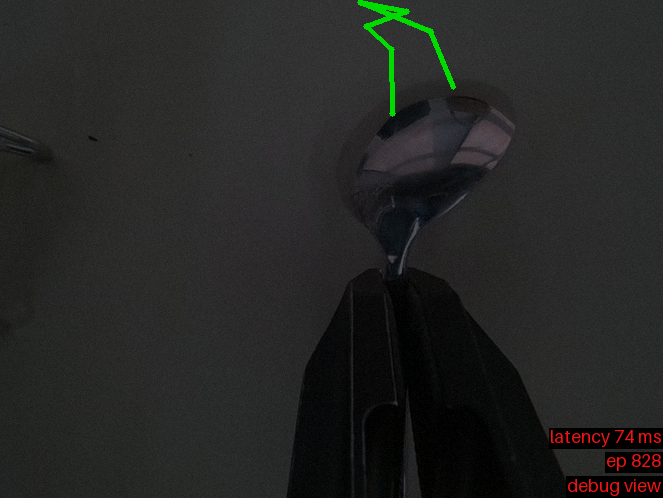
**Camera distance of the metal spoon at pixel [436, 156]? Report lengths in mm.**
96 mm.

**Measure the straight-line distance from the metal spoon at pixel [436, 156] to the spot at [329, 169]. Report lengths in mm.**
30 mm.

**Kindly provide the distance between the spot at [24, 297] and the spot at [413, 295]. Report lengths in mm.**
115 mm.

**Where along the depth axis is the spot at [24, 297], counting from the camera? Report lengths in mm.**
121 mm.

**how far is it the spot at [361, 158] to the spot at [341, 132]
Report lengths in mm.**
18 mm.

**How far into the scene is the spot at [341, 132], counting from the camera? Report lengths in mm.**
114 mm.

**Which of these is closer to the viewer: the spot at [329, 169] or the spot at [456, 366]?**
The spot at [456, 366].

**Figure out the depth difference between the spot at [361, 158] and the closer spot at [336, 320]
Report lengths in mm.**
25 mm.

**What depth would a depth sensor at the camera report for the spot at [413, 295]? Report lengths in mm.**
79 mm.

